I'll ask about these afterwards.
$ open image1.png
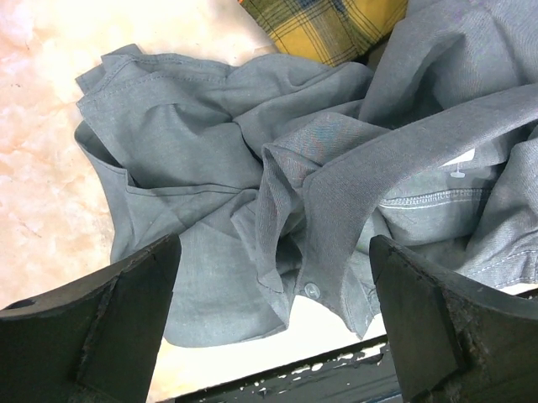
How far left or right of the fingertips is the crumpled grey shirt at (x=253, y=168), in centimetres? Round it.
Left 2 cm
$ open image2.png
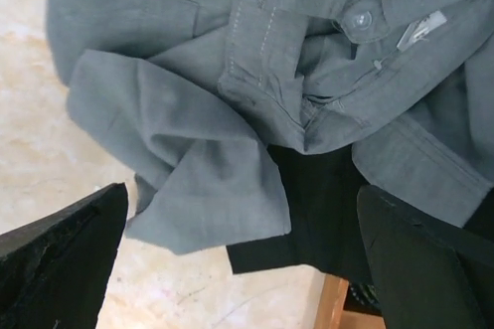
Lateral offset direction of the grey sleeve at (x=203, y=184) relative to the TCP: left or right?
Left
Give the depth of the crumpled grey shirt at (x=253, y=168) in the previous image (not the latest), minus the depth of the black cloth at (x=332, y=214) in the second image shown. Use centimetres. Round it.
-5 cm
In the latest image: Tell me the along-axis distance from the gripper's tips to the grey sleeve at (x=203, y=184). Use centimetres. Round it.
6 cm
